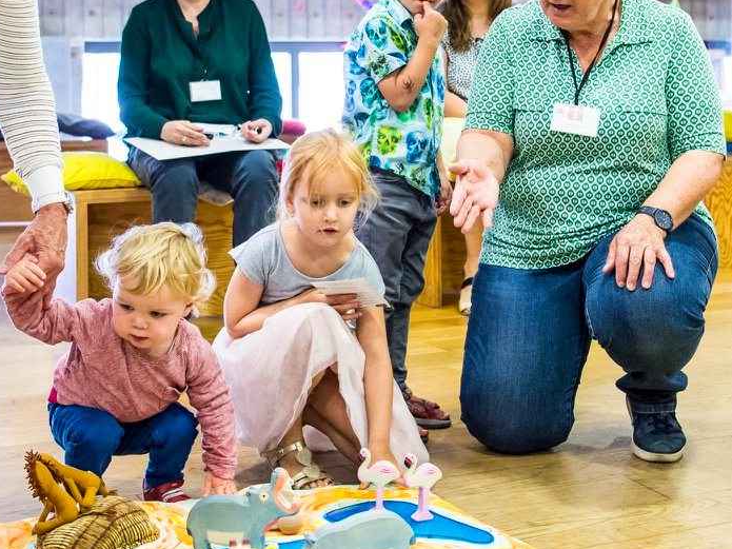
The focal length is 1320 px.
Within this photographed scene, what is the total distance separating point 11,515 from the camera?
7.74 feet

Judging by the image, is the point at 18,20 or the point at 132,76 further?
the point at 132,76

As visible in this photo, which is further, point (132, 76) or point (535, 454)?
point (132, 76)

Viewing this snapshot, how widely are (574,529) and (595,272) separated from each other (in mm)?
604

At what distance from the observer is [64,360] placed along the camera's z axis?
7.85ft

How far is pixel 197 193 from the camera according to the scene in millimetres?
4034

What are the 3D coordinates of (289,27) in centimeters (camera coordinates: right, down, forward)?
(-59, -188, 998)

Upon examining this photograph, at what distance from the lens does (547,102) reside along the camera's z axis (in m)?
2.73

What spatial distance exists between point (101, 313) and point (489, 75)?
987mm

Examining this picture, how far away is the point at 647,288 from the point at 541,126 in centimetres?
42

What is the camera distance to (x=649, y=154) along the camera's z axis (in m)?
2.72

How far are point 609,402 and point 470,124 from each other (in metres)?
0.84

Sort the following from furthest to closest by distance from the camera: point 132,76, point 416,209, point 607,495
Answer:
point 132,76
point 416,209
point 607,495

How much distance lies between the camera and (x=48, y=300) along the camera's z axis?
7.40 feet

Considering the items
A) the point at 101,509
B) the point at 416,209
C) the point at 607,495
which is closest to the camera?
the point at 101,509

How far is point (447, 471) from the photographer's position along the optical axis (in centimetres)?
264

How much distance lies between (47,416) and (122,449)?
1.80ft

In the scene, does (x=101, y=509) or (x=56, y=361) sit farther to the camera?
(x=56, y=361)

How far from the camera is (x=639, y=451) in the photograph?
2691 millimetres

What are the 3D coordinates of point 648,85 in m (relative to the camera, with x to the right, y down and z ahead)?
(0.58, -0.39, 2.70)

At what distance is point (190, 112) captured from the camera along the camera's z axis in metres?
4.15

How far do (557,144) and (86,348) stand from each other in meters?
1.06

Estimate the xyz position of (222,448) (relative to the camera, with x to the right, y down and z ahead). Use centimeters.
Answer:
(-25, 30, 235)
